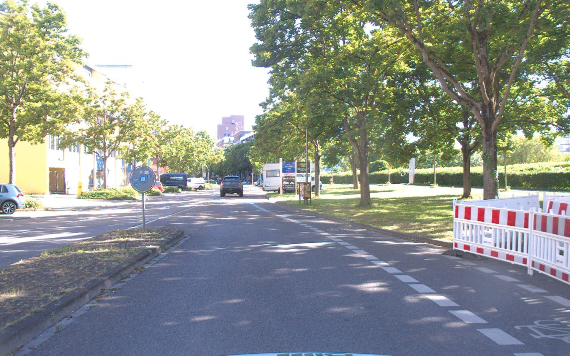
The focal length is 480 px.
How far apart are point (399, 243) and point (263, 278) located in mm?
5487

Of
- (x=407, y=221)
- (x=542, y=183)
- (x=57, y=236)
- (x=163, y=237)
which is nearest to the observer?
(x=163, y=237)

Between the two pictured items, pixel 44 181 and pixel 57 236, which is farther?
pixel 44 181

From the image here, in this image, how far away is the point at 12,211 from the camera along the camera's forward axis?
23.6 metres

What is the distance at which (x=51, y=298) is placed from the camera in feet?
18.4

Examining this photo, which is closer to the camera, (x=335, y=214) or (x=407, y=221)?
(x=407, y=221)

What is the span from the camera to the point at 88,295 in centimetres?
595

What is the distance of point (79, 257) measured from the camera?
329 inches

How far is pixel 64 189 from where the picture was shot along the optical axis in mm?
48751

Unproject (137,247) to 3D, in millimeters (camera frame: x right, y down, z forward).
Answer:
(-3069, 1386, 9670)

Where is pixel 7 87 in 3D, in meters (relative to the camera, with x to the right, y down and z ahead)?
(-14.59, -4.33, 24.81)

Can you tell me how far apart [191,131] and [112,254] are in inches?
2632

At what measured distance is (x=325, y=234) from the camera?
13792mm

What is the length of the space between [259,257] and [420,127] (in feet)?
86.2

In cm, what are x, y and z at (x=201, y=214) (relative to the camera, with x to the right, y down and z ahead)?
(-391, 166, 2121)

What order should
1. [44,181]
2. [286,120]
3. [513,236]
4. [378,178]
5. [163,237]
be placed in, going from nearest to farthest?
[513,236], [163,237], [286,120], [44,181], [378,178]

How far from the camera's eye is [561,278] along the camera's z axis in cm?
708

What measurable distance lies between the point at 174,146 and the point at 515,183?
38.8 m

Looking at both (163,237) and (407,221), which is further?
(407,221)

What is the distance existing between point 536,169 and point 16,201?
146 ft

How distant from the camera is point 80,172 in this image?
52.7 meters

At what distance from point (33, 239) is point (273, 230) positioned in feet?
22.2

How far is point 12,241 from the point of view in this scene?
12.9m
